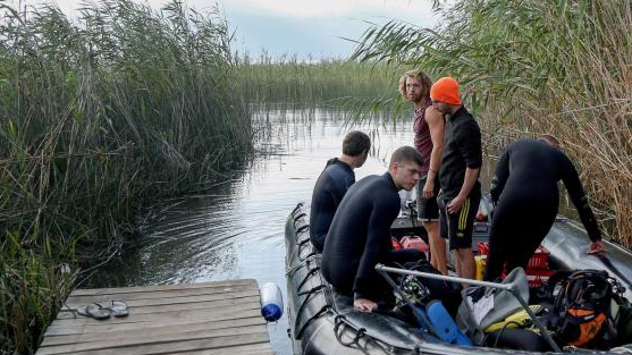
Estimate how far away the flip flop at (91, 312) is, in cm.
451.2
